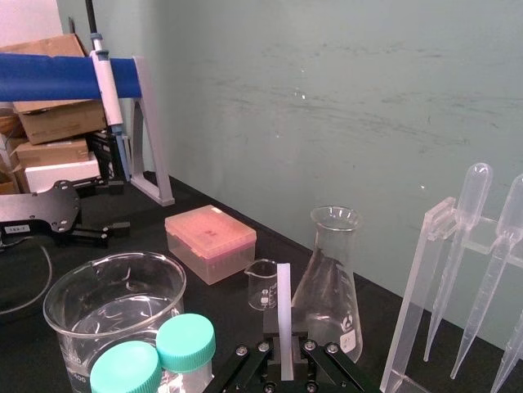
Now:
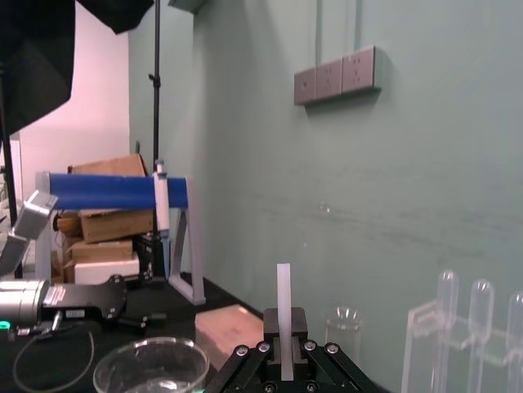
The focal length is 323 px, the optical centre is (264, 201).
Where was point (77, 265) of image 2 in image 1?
[27, 169]
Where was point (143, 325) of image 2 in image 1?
[104, 236]
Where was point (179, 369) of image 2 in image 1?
[151, 282]
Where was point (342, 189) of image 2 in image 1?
[320, 72]
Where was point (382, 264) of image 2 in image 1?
[359, 154]
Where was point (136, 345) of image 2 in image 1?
[95, 264]
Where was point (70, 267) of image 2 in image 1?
[20, 171]
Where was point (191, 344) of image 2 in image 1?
[163, 257]
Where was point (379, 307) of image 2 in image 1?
[354, 198]
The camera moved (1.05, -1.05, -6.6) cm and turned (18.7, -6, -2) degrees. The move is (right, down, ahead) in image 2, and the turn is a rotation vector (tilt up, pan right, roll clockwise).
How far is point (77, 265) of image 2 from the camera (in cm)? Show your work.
Same point in image 1: (27, 169)
Lens distortion: small
Corrected for the turn = (27, 169) rotated by (-18.7, 6, 2) degrees = (72, 267)
Shift in x = 72 − 77 = -5 px, too small to triangulate
Estimated depth ≈ 162.1 cm
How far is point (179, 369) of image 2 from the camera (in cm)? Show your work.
Same point in image 1: (151, 282)
Lens distortion: small
Corrected for the turn = (151, 282) rotated by (-18.7, 6, 2) degrees = (169, 400)
Shift in y = 400 − 369 = 31 px
Pixels from centre = 400 − 201 = 199 px
Depth = (focal length × move down − pixels from centre × move ahead) ÷ shift = (323 × (-1.05) − 199 × (-6.6)) ÷ 31 = (-339.15 − (-1313.4)) ÷ 31 = 974.25 ÷ 31 = 31.4 cm
